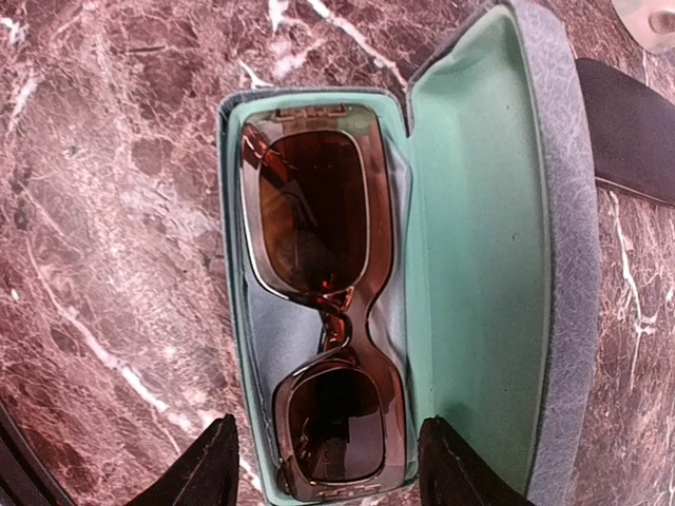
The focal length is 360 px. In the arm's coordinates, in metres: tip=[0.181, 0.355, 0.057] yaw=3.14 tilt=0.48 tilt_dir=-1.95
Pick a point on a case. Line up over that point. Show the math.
Case: pixel (500, 258)
Going straight down, the gripper lands at: (317, 407)
Gap right in the picture ≈ 0.040 m
Gap up in the picture ≈ 0.051 m
Picture right, in the arm's axes = (cos(yaw), sin(yaw)) = (cos(3.14), sin(3.14)) = (-1.000, 0.002)
Picture up, in the arm's axes = (-sin(yaw), cos(yaw)) = (-0.002, -1.000)
Move = gap right * picture right + gap up * picture up = 0.040 * (-1.000, 0.002) + 0.051 * (-0.002, -1.000) = (-0.040, -0.051) m
Target = tip + move = (0.181, 0.355) + (-0.040, -0.051) = (0.141, 0.304) m
Length of the move = sqrt((-0.040)^2 + (-0.051)^2) = 0.065 m
Lined up before the move (within 0.02 m)? 0.065 >= 0.02, so no
